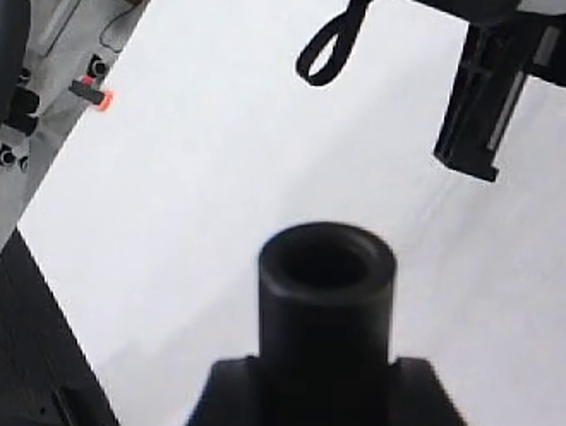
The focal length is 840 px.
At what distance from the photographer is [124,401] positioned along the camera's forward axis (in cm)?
51.7

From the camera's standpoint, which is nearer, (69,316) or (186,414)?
(186,414)

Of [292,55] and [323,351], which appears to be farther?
[292,55]

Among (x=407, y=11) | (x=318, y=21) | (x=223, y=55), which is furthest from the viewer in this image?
(x=223, y=55)

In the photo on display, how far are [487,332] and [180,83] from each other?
0.340 m

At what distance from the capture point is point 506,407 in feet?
1.080

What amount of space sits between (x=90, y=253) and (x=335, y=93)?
0.240 m

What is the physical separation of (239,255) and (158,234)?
92 mm

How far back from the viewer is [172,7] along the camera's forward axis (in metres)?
0.670

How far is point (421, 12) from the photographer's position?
448 mm

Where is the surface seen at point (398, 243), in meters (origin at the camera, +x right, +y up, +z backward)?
(0.055, -0.014, -0.399)

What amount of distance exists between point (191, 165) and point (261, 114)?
6.8 cm

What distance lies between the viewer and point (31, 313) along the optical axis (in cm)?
64.6

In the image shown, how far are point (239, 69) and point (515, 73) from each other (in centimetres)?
31.6

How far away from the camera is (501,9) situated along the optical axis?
20.2cm

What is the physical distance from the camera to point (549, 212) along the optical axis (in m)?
0.345

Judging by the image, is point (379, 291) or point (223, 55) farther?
point (223, 55)

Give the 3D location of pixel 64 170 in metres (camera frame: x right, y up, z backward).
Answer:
(-0.180, 0.035, -0.698)

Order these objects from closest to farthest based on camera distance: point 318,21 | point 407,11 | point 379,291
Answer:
point 379,291
point 407,11
point 318,21

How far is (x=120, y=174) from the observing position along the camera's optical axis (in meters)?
0.626

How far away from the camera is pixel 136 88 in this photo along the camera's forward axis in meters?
0.661

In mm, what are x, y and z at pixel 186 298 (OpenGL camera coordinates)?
(-58, -51, -509)

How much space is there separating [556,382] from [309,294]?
0.244m
